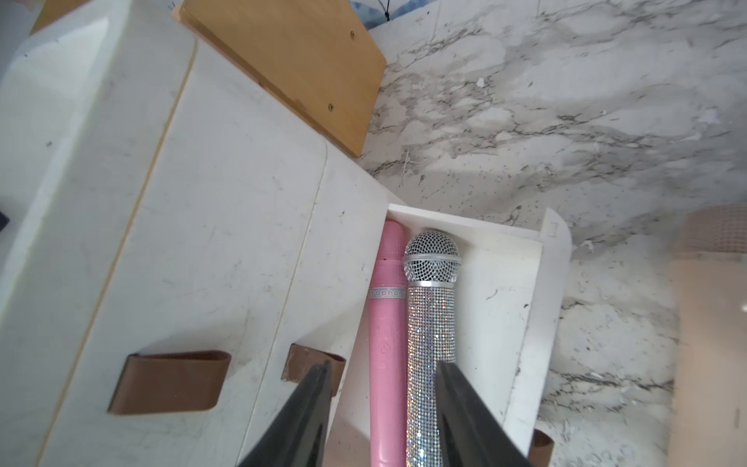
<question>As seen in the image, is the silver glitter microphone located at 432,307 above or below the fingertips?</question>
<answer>In the image, the silver glitter microphone located at 432,307 is above the fingertips.</answer>
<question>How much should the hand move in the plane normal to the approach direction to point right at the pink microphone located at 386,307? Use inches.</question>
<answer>Aligning the claw with the pink microphone located at 386,307 in the tool frame takes 0.4 inches to the right and 3.0 inches down.</answer>
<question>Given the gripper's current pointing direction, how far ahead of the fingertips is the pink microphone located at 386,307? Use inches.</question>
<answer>4.8 inches ahead.</answer>
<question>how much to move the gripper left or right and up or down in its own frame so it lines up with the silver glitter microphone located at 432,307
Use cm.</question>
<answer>Move 4.5 centimeters to the right and 5.8 centimeters down.</answer>
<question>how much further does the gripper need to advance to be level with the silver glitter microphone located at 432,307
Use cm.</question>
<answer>Close to 10.2 centimeters.</answer>
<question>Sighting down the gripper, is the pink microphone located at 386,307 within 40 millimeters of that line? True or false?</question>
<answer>False.</answer>
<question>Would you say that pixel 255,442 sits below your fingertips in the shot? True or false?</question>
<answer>True.</answer>
